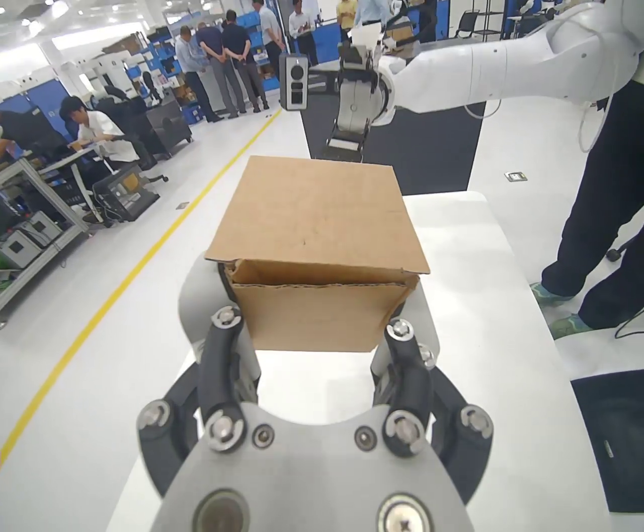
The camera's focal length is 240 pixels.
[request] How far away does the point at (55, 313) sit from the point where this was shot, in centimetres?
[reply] It's 174.4 cm away.
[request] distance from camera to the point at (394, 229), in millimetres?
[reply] Around 100 mm.
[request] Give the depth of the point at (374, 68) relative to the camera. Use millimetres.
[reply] It's about 276 mm away.
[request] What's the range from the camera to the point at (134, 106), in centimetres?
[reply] I'd estimate 338.7 cm.
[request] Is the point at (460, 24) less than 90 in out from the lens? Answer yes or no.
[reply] no
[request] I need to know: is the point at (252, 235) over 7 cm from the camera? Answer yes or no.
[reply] yes
